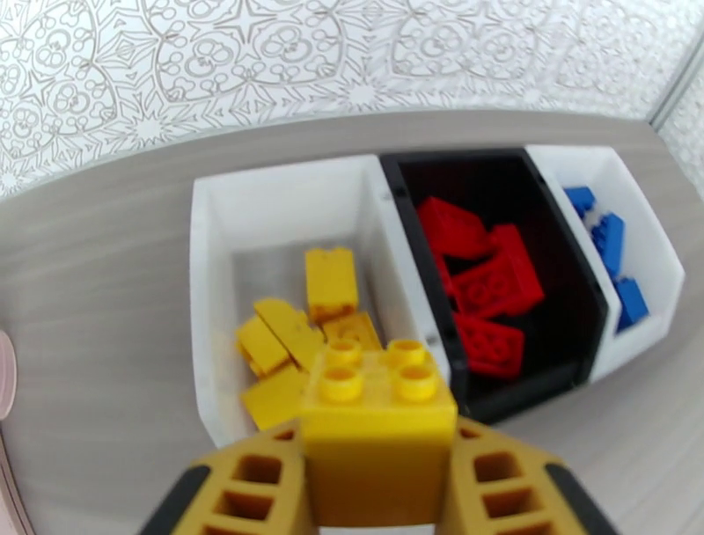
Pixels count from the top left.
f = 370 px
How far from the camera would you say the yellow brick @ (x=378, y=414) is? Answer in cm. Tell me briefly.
I'd estimate 6.2cm.
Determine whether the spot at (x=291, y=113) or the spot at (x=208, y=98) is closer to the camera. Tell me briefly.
The spot at (x=208, y=98), I think.
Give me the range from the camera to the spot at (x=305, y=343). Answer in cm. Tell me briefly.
Depth: 21.1cm.
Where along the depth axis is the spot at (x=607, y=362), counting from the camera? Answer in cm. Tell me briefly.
About 21.8cm.
